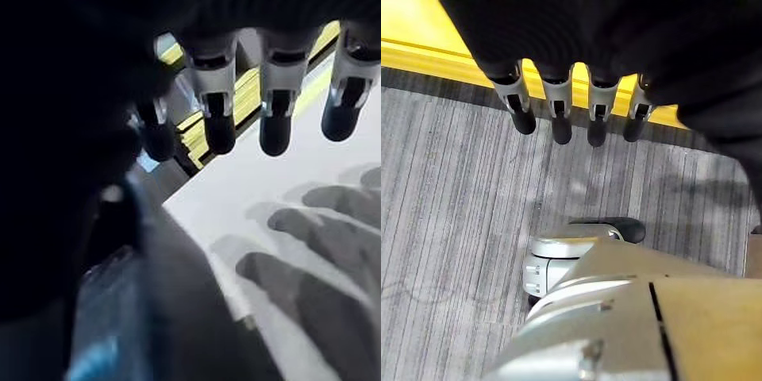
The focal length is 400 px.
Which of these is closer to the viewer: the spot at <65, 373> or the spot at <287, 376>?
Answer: The closer one is the spot at <65, 373>.
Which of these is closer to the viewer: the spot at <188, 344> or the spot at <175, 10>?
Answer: The closer one is the spot at <175, 10>.
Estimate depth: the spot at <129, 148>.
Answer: Maybe 6.8cm.
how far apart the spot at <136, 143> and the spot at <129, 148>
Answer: Roughly 0.2cm.
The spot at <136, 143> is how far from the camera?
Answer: About 6.9cm from the camera.
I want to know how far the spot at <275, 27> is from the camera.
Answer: 8.6cm.
